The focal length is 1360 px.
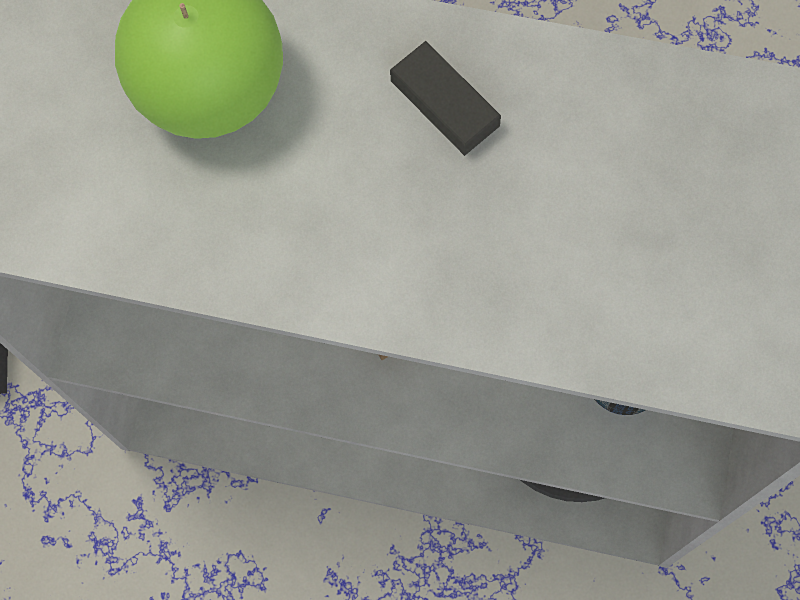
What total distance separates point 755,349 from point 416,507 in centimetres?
54.2

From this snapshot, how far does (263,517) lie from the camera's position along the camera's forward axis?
3.849 ft

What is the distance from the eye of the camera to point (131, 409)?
3.843ft

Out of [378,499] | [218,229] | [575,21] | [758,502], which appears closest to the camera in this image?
[218,229]

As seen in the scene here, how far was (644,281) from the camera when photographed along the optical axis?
682 millimetres

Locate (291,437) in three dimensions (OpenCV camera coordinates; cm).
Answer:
(-9.4, 12.0, 118.6)

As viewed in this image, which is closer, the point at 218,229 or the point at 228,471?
the point at 218,229

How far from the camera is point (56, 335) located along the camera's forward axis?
942 millimetres

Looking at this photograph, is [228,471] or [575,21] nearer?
[228,471]

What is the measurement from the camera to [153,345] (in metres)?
0.946

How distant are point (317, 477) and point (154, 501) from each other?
0.143 m

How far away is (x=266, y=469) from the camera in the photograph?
1.178m

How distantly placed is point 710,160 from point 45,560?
720 mm

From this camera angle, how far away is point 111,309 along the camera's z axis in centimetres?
95.5

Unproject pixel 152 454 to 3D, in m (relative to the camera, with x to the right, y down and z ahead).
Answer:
(-0.215, 0.134, 1.185)

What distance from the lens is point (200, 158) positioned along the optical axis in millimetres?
708

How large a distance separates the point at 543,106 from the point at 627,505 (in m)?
0.540
